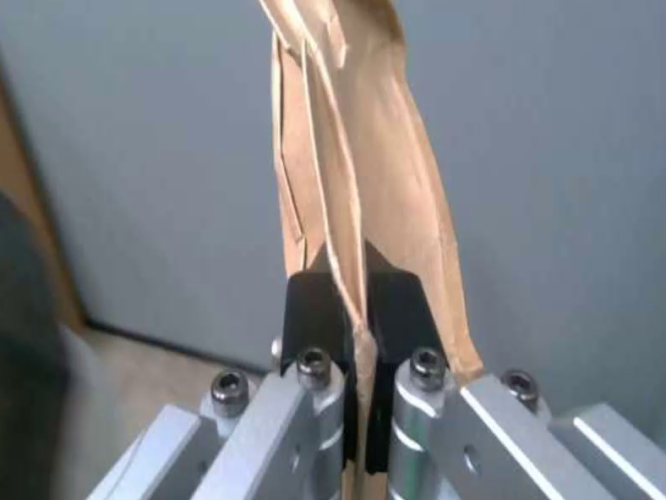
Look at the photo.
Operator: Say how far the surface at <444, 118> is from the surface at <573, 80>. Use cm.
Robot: about 11.9 cm
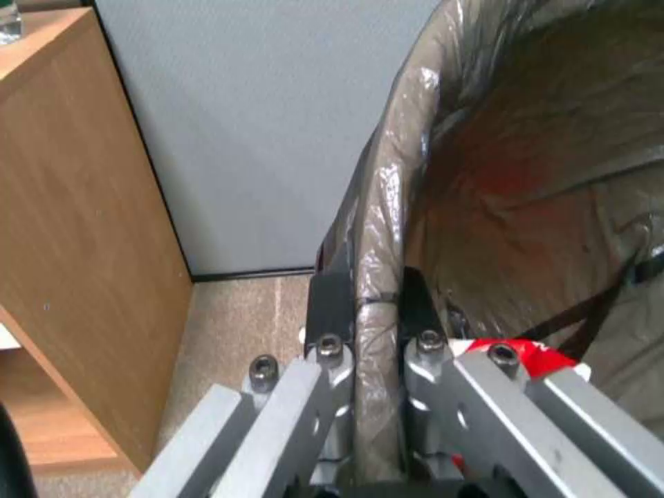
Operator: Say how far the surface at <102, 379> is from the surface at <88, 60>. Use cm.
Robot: about 32.7 cm
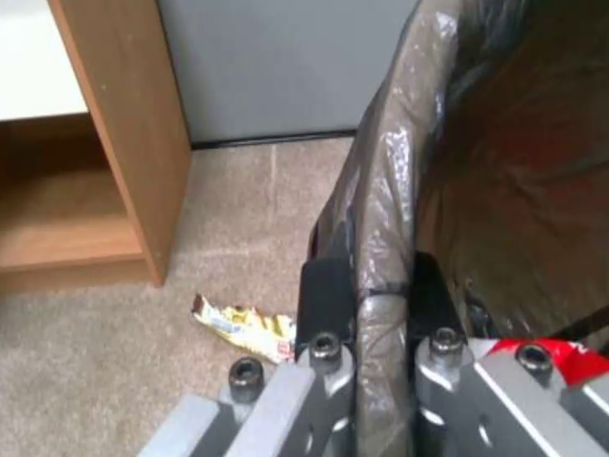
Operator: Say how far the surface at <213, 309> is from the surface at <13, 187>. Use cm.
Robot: about 53.4 cm
